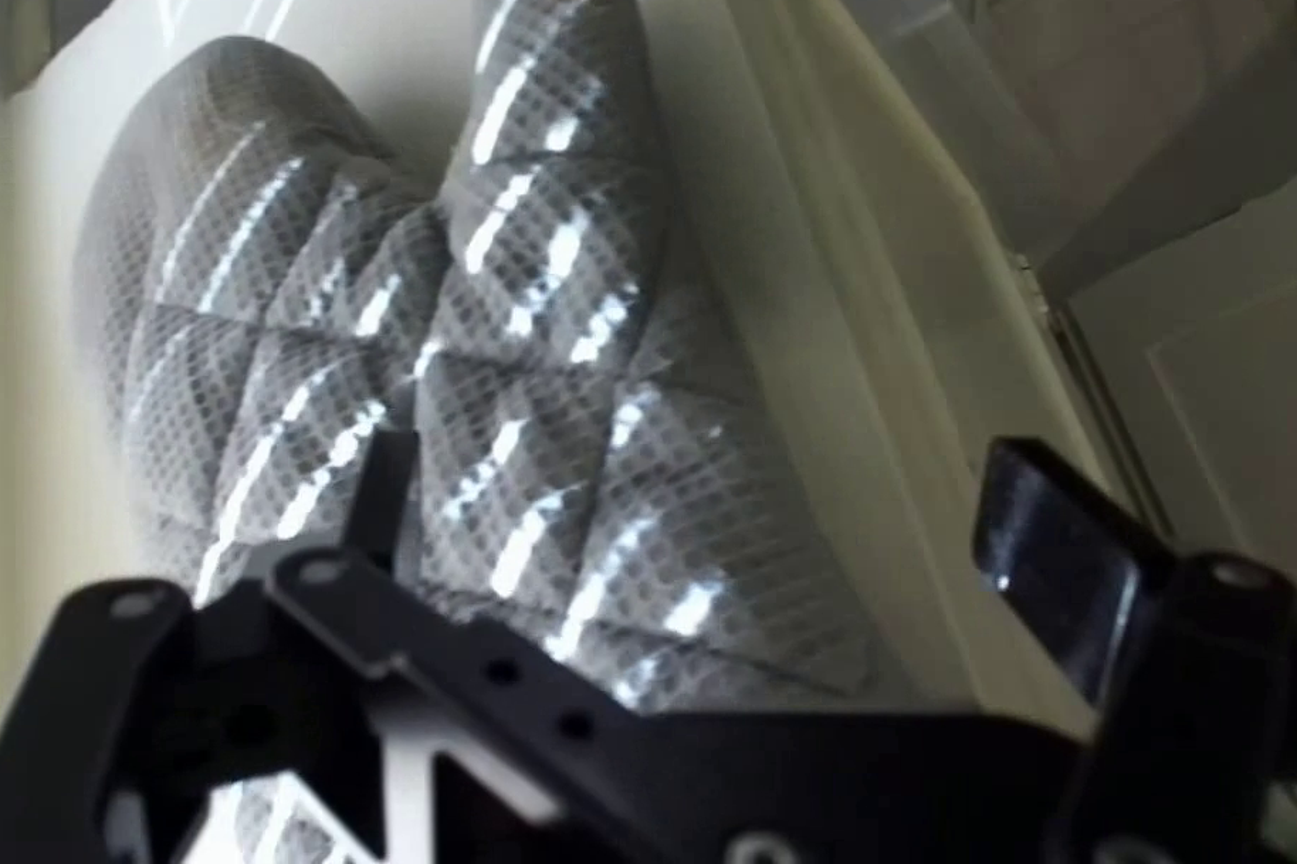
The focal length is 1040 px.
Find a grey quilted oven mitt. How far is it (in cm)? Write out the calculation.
Location: (325, 301)
Opposite edges: (144, 527), (717, 303)
Span in the image = √((717 - 144)² + (527 - 303)²) = 615 px
True span ≈ 14.2 cm
Depth = focal length × true span / span in the image = 1040 × 14.2 / 615 = 24.0 cm
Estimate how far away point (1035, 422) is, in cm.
49.9
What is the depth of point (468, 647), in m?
0.094
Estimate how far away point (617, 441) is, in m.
0.195
